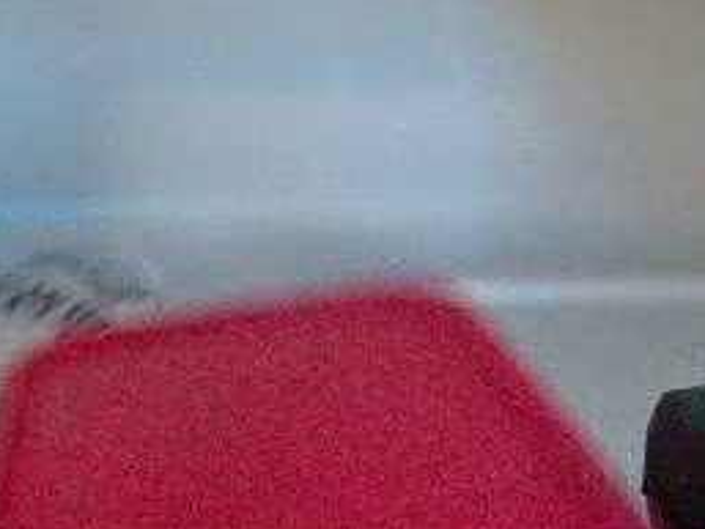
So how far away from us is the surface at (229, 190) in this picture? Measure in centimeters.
29.1 cm or so.
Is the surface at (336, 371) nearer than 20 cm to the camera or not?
yes
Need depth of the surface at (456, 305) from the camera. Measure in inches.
About 4.8 in from the camera.
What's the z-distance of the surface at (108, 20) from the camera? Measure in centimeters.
It's roughly 26.8 cm from the lens.
